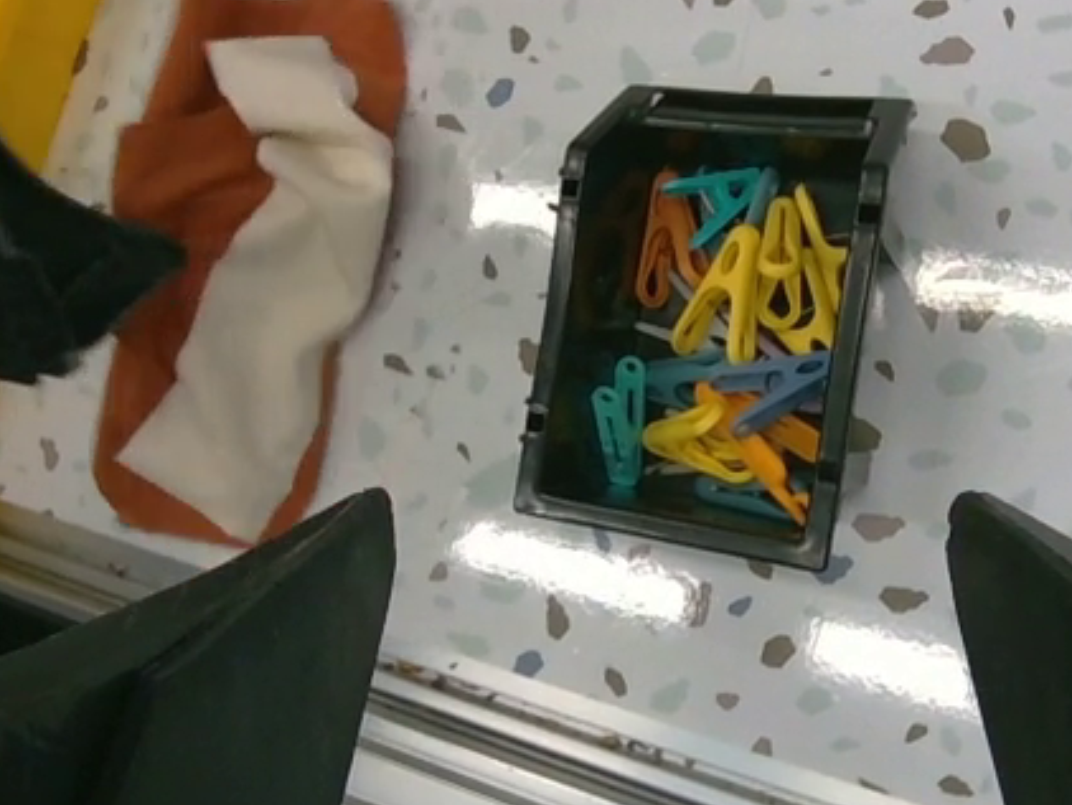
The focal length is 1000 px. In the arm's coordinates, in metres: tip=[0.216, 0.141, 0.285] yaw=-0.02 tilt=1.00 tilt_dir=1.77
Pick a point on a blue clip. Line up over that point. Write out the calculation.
Blue clip: at (621, 405)
Going straight down, the gripper lands at: (893, 498)
Offset right in the picture ≈ -0.107 m
Offset up in the picture ≈ 0.038 m
Picture right, in the arm's axes = (cos(yaw), sin(yaw)) = (cos(-0.02), sin(-0.02)) = (1.000, -0.020)
Picture up, in the arm's axes = (-sin(yaw), cos(yaw)) = (0.020, 1.000)
Move = offset right × picture right + offset up × picture up = -0.107 × (1.000, -0.020) + 0.038 × (0.020, 1.000) = (-0.106, 0.040) m
Goal = tip + move = (0.216, 0.141) + (-0.106, 0.040) = (0.110, 0.181) m
Length of the move = √((-0.106)² + 0.040²) = 0.113 m
Lined up before the move (within 0.02 m)? 0.113 ≥ 0.02, so no
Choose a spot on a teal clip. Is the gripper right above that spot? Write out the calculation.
Teal clip: at (671, 379)
Going straight down, the gripper lands at: (893, 498)
Offset right in the picture ≈ -0.086 m
Offset up in the picture ≈ 0.048 m
Picture right, in the arm's axes = (cos(yaw), sin(yaw)) = (cos(-0.02), sin(-0.02)) = (1.000, -0.020)
Picture up, in the arm's axes = (-sin(yaw), cos(yaw)) = (0.020, 1.000)
Move = offset right × picture right + offset up × picture up = -0.086 × (1.000, -0.020) + 0.048 × (0.020, 1.000) = (-0.085, 0.050) m
Goal = tip + move = (0.216, 0.141) + (-0.085, 0.050) = (0.131, 0.191) m
Length of the move = √((-0.085)² + 0.050²) = 0.099 m
Lined up (within 0.02 m)? 0.099 ≥ 0.02, so no
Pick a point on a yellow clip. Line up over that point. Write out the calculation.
Yellow clip: at (727, 280)
Going straight down, the gripper lands at: (893, 498)
Offset right in the picture ≈ -0.059 m
Offset up in the picture ≈ 0.087 m
Picture right, in the arm's axes = (cos(yaw), sin(yaw)) = (cos(-0.02), sin(-0.02)) = (1.000, -0.020)
Picture up, in the arm's axes = (-sin(yaw), cos(yaw)) = (0.020, 1.000)
Move = offset right × picture right + offset up × picture up = -0.059 × (1.000, -0.020) + 0.087 × (0.020, 1.000) = (-0.057, 0.088) m
Goal = tip + move = (0.216, 0.141) + (-0.057, 0.088) = (0.159, 0.229) m
Length of the move = √((-0.057)² + 0.088²) = 0.105 m
Lined up before the move (within 0.02 m)? 0.105 ≥ 0.02, so no
